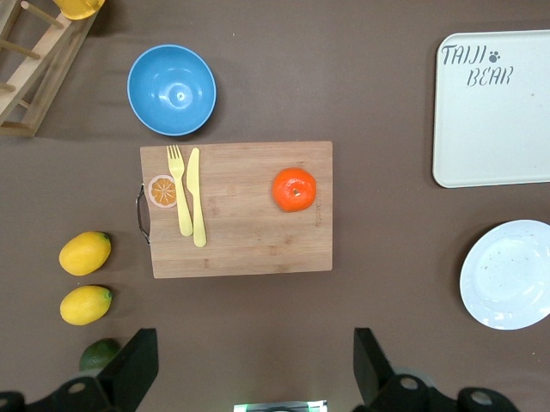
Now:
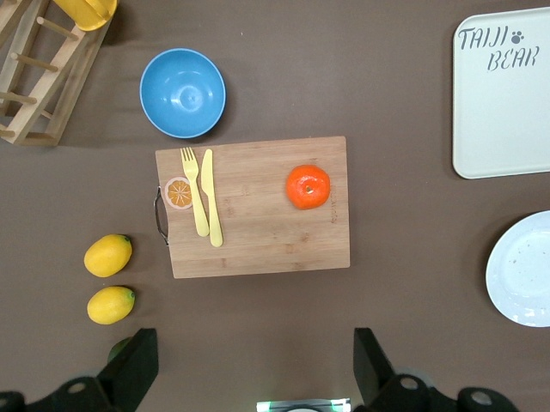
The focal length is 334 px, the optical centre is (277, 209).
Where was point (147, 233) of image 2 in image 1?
[127, 231]
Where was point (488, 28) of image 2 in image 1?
[469, 46]
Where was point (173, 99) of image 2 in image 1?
[161, 96]
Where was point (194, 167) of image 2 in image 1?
[180, 166]
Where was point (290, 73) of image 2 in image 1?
[280, 76]
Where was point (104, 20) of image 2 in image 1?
[93, 10]
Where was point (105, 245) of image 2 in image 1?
[82, 243]
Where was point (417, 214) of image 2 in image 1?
[397, 220]
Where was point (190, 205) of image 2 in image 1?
[174, 204]
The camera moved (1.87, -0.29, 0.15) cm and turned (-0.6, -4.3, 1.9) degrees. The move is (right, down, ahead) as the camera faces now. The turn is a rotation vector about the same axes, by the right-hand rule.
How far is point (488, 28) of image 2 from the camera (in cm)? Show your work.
Match in image 1: (469, 46)
Lens distortion: small
Without the rotation = (469, 46) rotated by (0.6, 4.3, -1.9) degrees = (499, 27)
Disparity in x = 499 - 488 = 11 px
Pixels from centre = 499 - 277 = 222 px
Depth = (focal length * move right - pixels from centre * move ahead) / disparity = (334 * 1.87 - 222 * 0.15) / 11 = (624.58 - 33.3) / 11 = 591.28 / 11 = 53.8 cm
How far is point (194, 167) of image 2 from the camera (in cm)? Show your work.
Match in image 1: (180, 166)
Lens distortion: small
Without the rotation = (180, 166) rotated by (0.6, 4.3, -1.9) degrees = (205, 166)
Disparity in x = 205 - 194 = 11 px
Pixels from centre = 205 - 277 = -72 px
Depth = (focal length * move right - pixels from centre * move ahead) / disparity = (334 * 1.87 - (-72) * 0.15) / 11 = (624.58 - (-10.8)) / 11 = 635.38 / 11 = 57.8 cm
